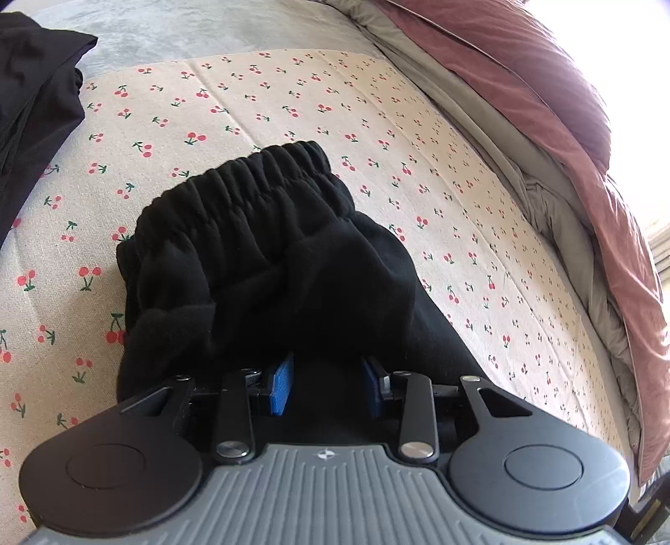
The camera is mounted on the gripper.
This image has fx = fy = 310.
> the depth at the cherry-print cloth at (293, 97)?
A) 27.7cm
B) 50.1cm
A
> What is the true 3D distance from the point at (69, 286) to the cherry-print cloth at (293, 97)?
A) 26.7cm
B) 46.8cm
A
> Can you tell how far the point at (441, 267) is from the camera?
A) 13.4cm
B) 27.3cm
B
